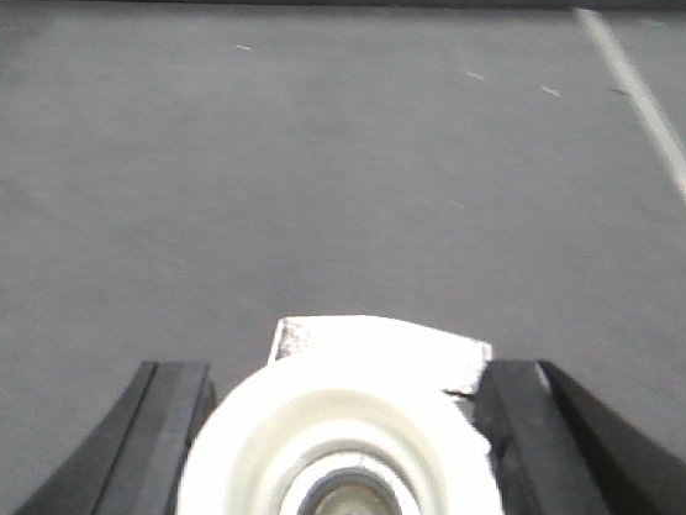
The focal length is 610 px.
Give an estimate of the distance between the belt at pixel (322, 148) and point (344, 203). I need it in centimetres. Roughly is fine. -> 9 cm
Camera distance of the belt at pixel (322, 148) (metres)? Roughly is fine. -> 0.69 m
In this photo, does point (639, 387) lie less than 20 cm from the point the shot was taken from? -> nope
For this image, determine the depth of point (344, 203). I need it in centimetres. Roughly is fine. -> 63 cm
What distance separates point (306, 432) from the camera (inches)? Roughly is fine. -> 4 in
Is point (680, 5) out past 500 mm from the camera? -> yep
